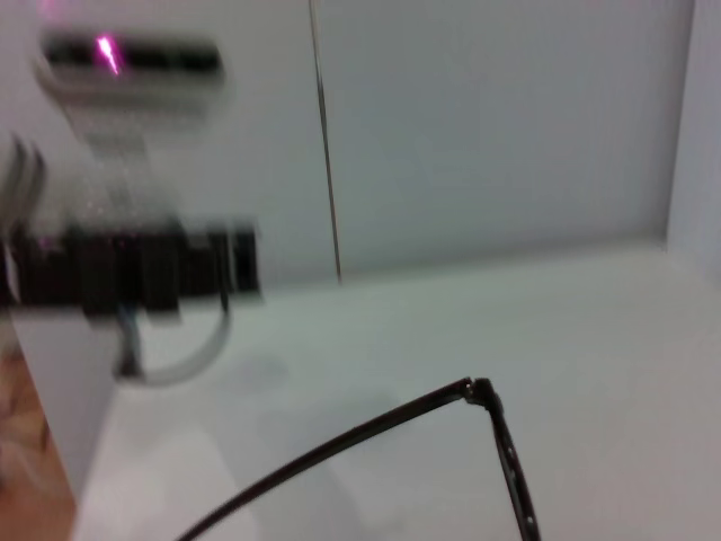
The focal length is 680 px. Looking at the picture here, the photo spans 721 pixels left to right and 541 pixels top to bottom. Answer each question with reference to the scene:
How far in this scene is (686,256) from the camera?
2.206 ft

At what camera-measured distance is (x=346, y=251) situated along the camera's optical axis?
719 millimetres

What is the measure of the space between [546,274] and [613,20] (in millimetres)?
239

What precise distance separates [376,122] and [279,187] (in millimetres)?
115

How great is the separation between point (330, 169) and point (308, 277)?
12.1cm

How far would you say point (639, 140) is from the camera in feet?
2.248

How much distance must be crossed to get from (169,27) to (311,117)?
145 mm

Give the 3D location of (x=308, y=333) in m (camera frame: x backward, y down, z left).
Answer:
(-0.605, 0.054, 0.054)

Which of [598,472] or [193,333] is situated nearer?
[598,472]

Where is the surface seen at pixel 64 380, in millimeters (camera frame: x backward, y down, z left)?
(-752, 118, 332)

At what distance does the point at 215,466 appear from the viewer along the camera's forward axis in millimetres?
475

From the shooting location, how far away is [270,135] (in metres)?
0.651

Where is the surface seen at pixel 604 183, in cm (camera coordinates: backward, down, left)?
(-70.7, -9.2, -24.3)

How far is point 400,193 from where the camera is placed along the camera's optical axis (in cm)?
69.5

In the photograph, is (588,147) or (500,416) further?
(588,147)

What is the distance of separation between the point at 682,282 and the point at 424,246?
0.251 m

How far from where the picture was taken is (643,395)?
1.645 feet

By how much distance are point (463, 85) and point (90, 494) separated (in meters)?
0.467

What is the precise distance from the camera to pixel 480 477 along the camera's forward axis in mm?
451

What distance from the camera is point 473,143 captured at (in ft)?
2.223
